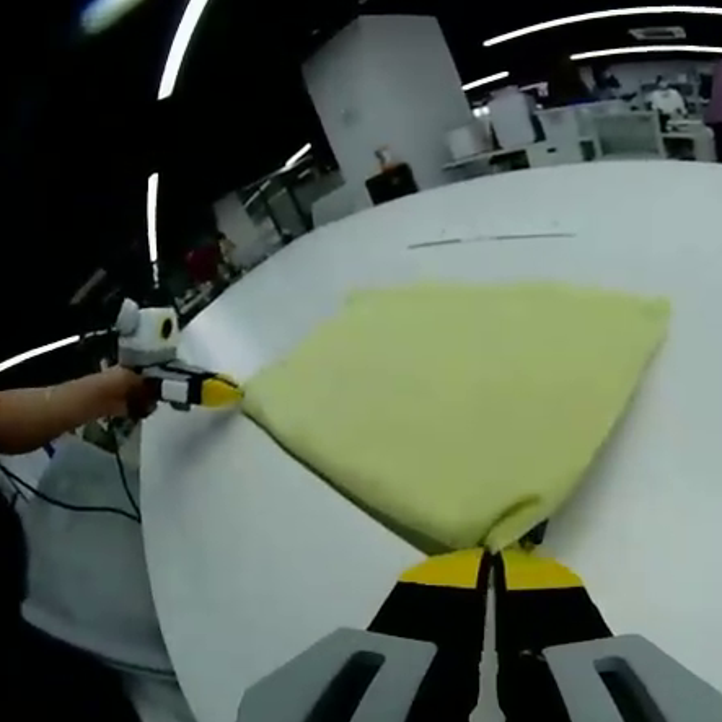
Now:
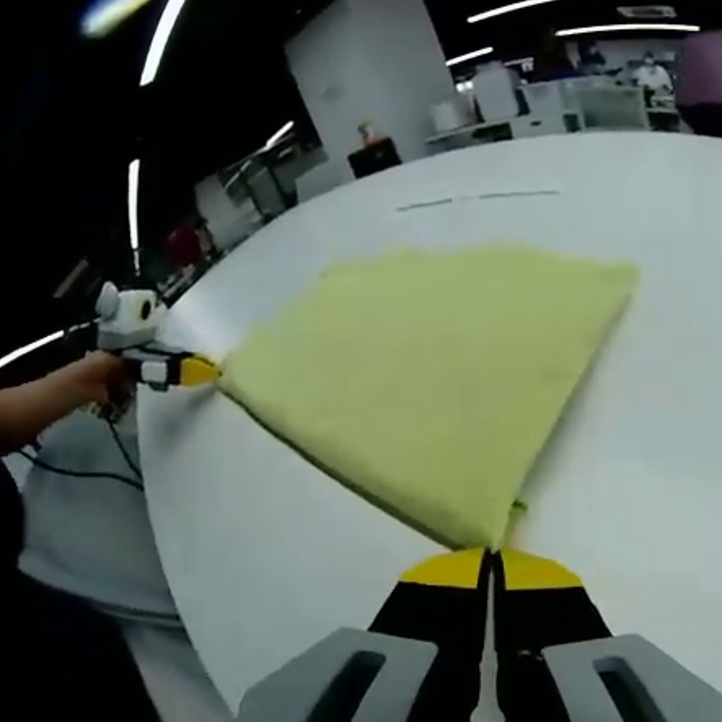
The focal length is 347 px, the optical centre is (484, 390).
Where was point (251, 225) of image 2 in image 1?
[270, 246]
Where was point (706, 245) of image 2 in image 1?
out of view
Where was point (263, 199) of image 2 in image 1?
[282, 219]
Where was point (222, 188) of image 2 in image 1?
[242, 206]
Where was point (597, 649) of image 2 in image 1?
on the gripper
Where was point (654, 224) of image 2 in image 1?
[685, 270]
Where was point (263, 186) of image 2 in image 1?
[282, 206]
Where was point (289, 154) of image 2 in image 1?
[307, 175]
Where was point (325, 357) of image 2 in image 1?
[322, 422]
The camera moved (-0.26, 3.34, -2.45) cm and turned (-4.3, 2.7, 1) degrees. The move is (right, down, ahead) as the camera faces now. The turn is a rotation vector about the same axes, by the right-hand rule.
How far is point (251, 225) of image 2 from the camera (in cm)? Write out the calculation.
Same point in image 1: (270, 246)
Lens distortion: too large to triangulate
Depth ≈ 386.1 cm
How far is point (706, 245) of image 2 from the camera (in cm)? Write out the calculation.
Same point in image 1: out of view, so can't triangulate
Depth ≈ 23.1 cm
